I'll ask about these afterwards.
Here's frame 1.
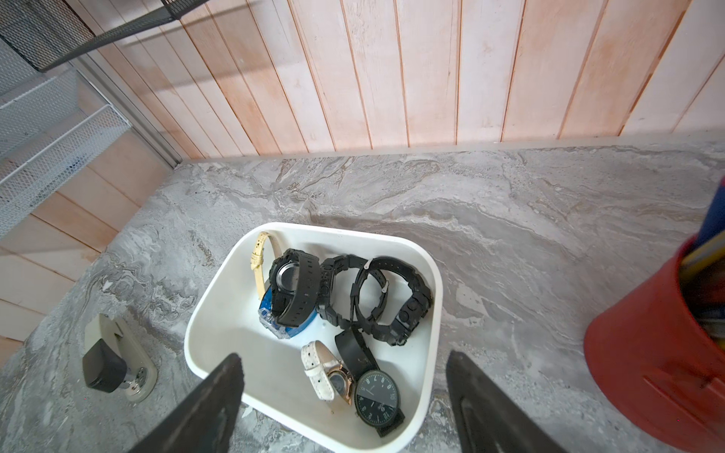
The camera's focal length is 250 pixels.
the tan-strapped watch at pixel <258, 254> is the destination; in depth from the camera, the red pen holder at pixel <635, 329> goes farther
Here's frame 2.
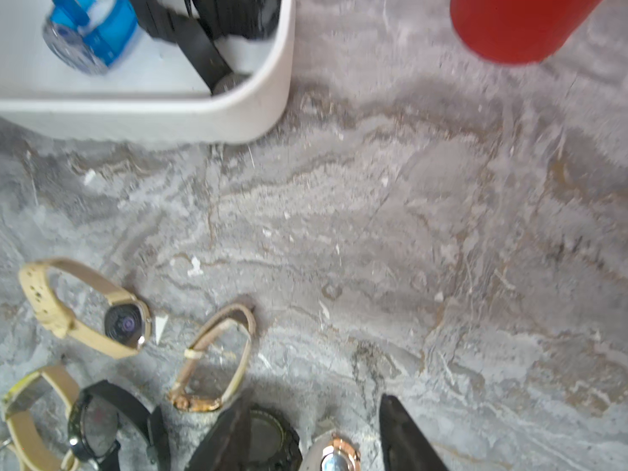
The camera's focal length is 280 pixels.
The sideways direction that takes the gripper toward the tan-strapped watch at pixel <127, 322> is left.
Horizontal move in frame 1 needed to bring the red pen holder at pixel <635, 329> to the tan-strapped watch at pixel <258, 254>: left.
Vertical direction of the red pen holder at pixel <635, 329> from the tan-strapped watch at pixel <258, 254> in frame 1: down
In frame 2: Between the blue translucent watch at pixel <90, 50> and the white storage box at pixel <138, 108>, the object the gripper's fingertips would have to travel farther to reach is the blue translucent watch.
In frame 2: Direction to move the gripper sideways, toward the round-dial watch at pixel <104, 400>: left.
